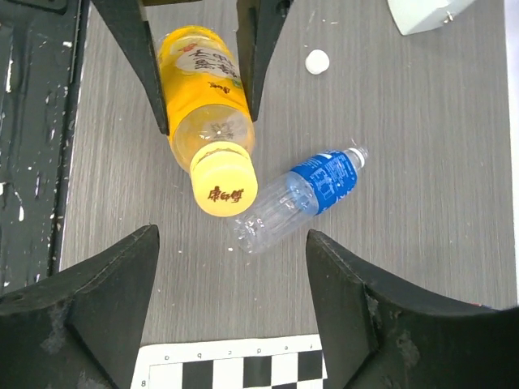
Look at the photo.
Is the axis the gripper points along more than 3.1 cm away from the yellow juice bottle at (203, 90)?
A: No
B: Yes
A: No
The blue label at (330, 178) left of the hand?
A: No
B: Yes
A: No
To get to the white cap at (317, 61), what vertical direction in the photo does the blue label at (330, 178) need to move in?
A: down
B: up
B: up
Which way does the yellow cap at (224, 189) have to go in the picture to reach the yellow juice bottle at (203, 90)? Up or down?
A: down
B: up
B: up
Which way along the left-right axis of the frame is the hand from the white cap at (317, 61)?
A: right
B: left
B: left
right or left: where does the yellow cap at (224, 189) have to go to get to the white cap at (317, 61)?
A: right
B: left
A: right
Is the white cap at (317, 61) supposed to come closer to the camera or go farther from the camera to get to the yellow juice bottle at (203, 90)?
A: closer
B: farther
A: closer
